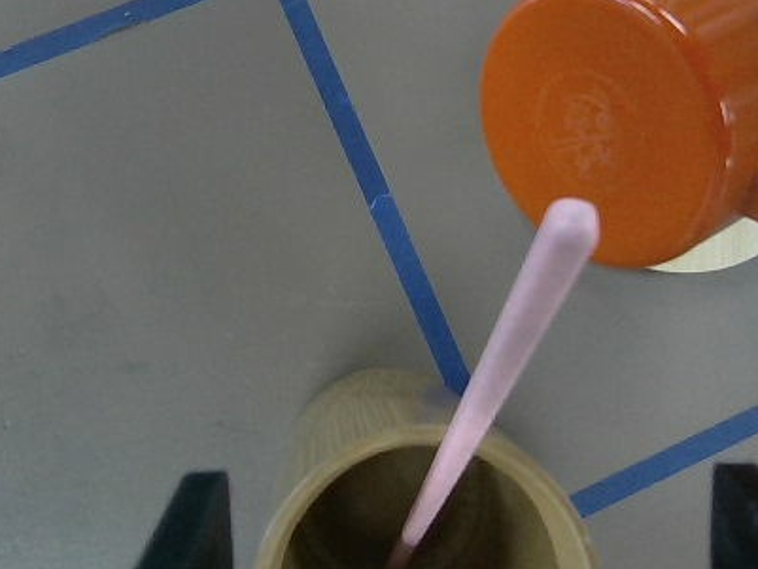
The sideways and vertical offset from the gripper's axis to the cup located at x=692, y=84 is 1.7 in to the right and 2.9 in up.
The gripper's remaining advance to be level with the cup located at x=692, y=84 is 0.7 in.
